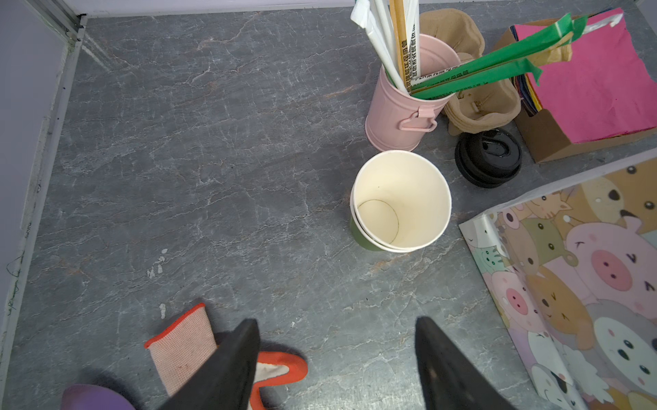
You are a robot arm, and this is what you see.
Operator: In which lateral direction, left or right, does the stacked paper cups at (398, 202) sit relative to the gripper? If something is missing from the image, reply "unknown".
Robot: right
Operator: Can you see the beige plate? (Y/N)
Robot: N
